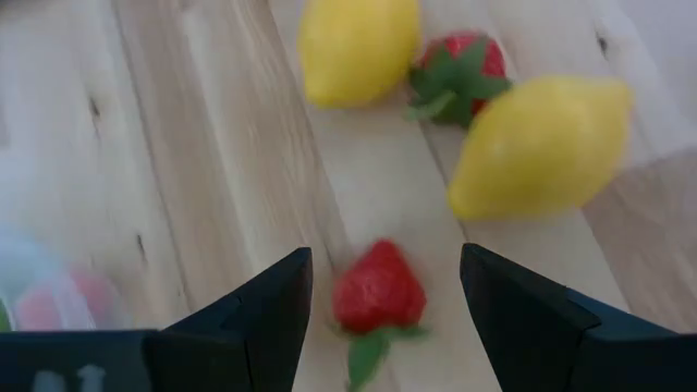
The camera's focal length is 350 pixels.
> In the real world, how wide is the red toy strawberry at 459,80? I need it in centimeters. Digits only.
3.4
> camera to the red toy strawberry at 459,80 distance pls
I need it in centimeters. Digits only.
11.8
